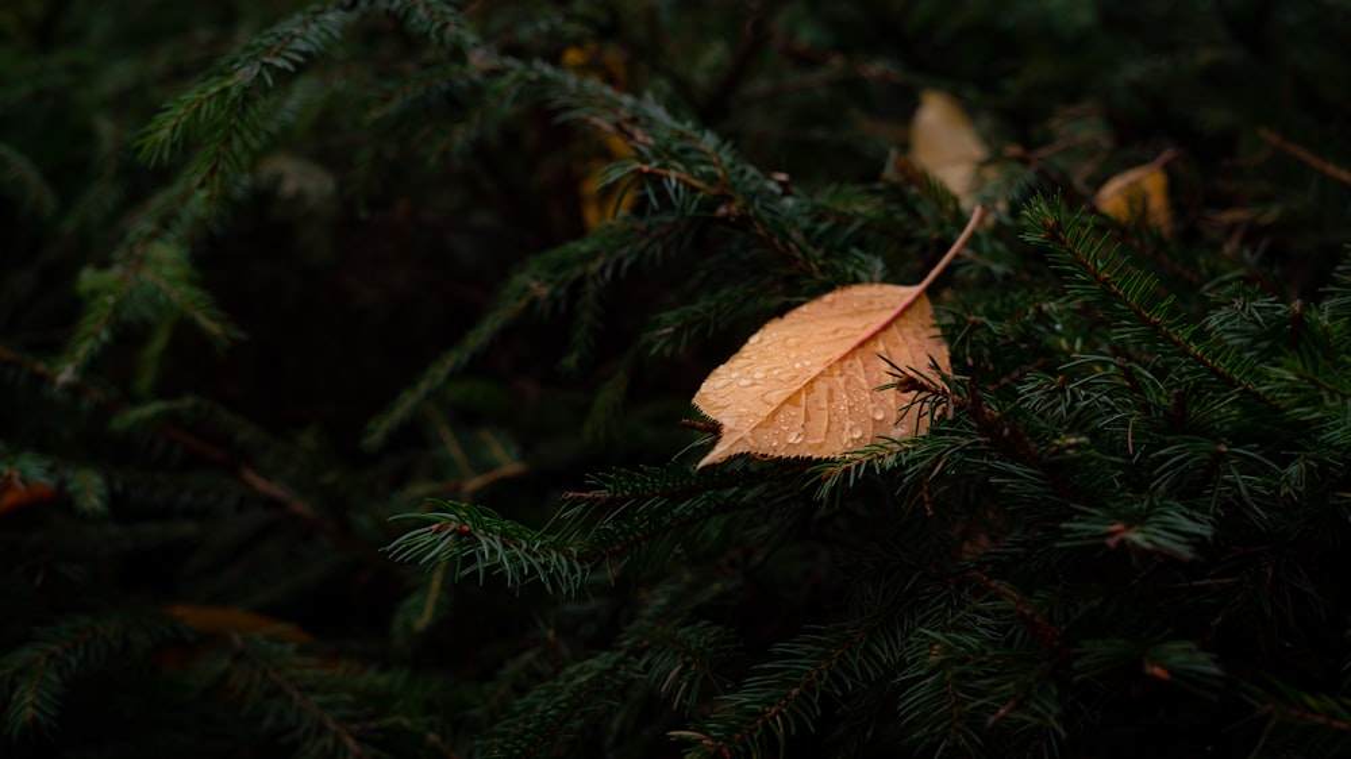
Between the leaf stem at pixel (x=954, y=249) and the evergreen tree branch at pixel (x=1128, y=293), the distance is 7 cm.
The actual distance between point (x=816, y=576) and point (x=1261, y=612) is close to 14 cm.
The distance between the camera and point (x=1261, y=612) comes out to 29 cm.
The evergreen tree branch at pixel (x=1128, y=293) sits 29 cm from the camera.
Between point (x=816, y=576) and point (x=965, y=584), the one more in the foreground is point (x=965, y=584).
